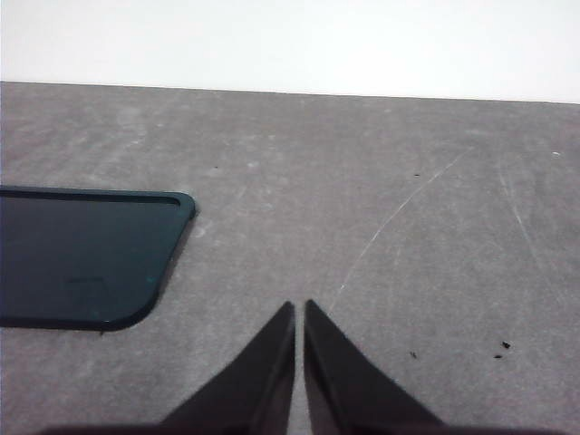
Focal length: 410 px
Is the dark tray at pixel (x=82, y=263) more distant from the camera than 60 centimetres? Nope.
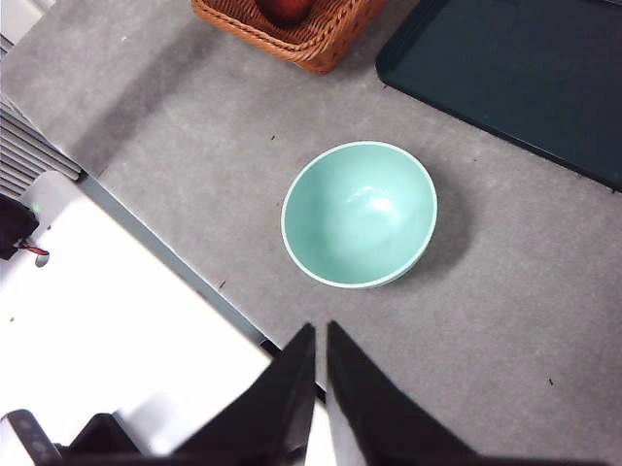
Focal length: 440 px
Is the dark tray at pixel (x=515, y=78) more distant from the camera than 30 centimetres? Yep.
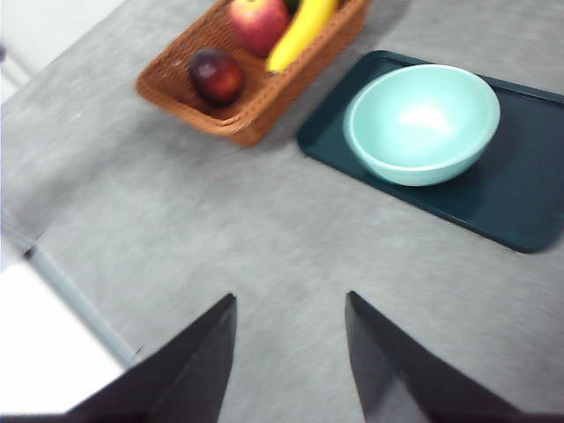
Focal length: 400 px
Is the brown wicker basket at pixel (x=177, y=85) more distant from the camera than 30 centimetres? Yep.
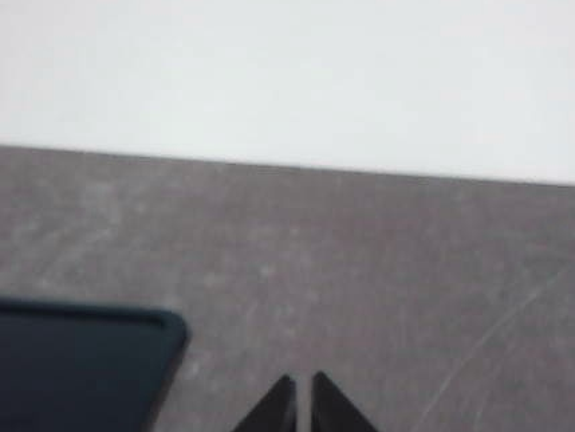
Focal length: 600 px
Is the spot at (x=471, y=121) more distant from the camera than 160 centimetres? Nope.
